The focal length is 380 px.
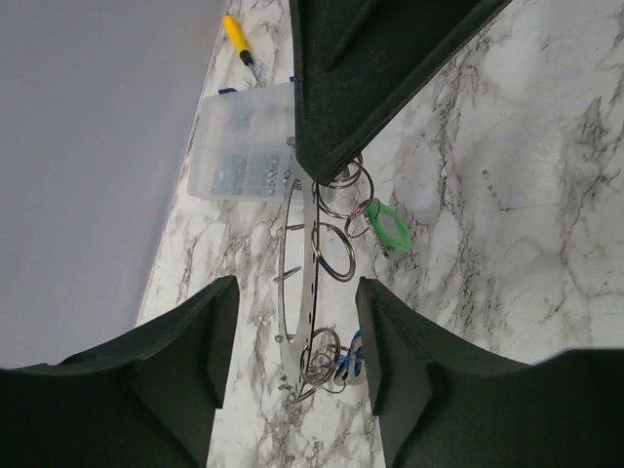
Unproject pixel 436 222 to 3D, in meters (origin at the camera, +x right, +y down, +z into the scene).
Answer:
(0.114, -0.015, 0.361)

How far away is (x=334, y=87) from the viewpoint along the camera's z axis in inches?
4.44

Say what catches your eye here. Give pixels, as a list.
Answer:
- blue tag (353, 356)
- green tag (388, 226)
- keyring (310, 283)

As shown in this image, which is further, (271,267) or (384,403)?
(271,267)

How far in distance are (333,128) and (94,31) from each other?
1.591 feet

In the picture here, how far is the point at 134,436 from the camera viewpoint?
6.6 centimetres

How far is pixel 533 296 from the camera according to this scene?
31.0cm

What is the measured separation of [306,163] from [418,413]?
0.280 feet

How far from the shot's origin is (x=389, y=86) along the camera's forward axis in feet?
0.343

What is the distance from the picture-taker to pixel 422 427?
0.200 feet

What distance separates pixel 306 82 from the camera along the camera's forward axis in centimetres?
11.6

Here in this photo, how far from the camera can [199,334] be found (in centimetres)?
9.6

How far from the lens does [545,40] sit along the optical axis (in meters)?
0.329

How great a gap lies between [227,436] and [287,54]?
0.489 meters

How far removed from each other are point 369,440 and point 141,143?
0.477 metres

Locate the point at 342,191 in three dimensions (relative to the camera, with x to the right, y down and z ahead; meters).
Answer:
(0.030, -0.052, 0.421)

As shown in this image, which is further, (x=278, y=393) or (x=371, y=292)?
(x=278, y=393)

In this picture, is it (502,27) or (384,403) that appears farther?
(502,27)
